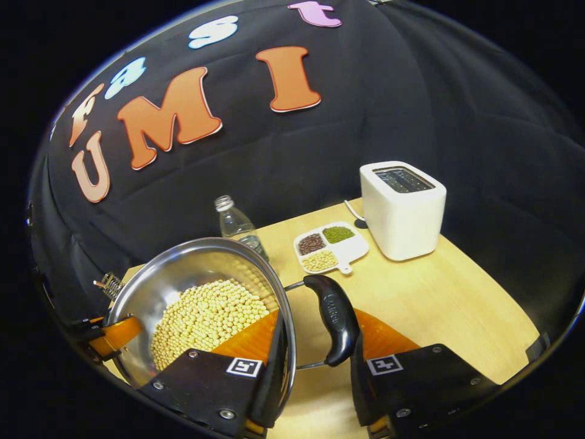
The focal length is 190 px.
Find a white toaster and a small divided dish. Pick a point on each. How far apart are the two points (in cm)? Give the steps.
White toaster: pixel (403, 196), depth: about 29.2 cm
Small divided dish: pixel (349, 249), depth: about 42.3 cm
Offset in the image plane: about 13.3 cm
Depth offset = 42.3 - 29.2 = 13.1 cm
Distance = sqrt(offset in the image plane^2 + depth offset^2) = sqrt(13.3^2 + 13.1^2) = 18.7 cm
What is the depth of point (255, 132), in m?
0.522
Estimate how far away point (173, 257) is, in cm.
21.2
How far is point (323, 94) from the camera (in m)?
0.493
